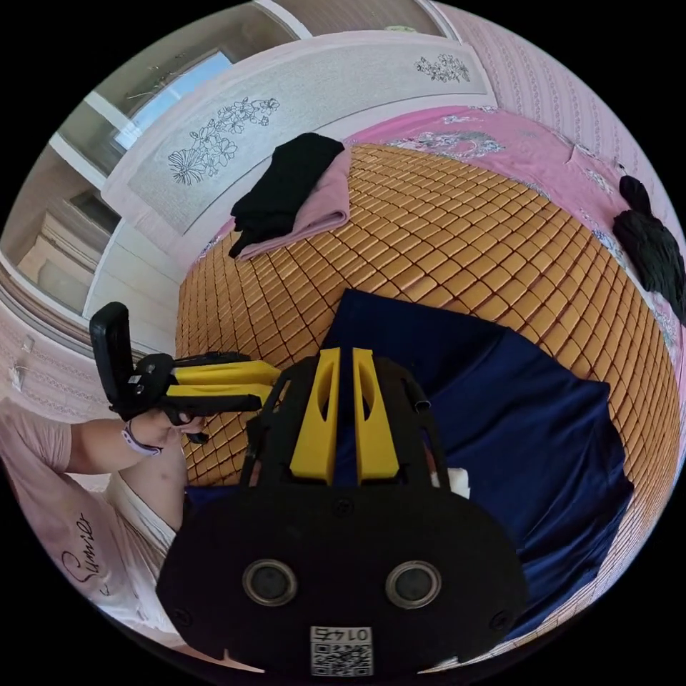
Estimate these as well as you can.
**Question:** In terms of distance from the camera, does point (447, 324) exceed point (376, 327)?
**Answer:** No

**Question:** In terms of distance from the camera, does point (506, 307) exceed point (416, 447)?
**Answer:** Yes

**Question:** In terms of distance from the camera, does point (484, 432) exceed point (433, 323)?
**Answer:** No

